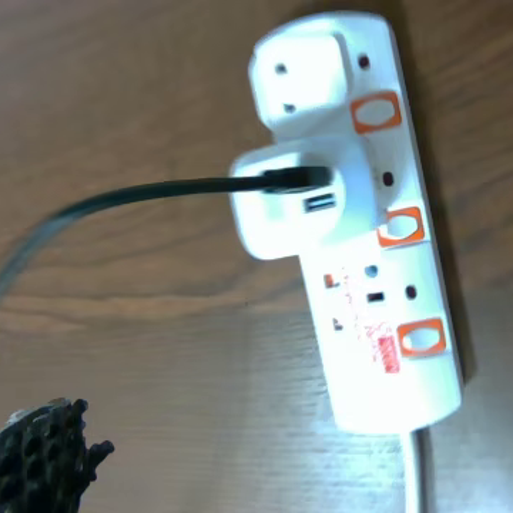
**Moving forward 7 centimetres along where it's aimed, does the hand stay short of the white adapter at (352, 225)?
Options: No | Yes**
Yes

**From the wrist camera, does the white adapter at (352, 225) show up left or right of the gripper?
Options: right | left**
right

